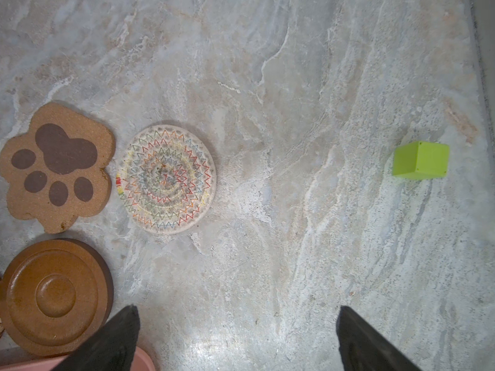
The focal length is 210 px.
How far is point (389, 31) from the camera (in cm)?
23.9
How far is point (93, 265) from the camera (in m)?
0.22
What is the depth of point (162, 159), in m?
0.23
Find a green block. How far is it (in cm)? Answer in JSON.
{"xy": [421, 159], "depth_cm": 20.2}
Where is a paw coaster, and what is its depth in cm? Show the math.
Position in the image: (52, 163)
Edge pixels: (4, 145), (109, 195)
Size in pixels = √((109 − 4)² + (195 − 145)²) = 116 px
True size ≈ 12.4 cm
Depth = focal length × true size / size in pixels = 210 × 12.4 / 116 = 22.4 cm
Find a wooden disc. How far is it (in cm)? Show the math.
Position in the image: (56, 286)
Edge pixels: (0, 304), (112, 289)
Size in pixels = √((112 − 0)² + (304 − 289)²) = 113 px
True size ≈ 11.6 cm
Depth = focal length × true size / size in pixels = 210 × 11.6 / 113 = 21.6 cm
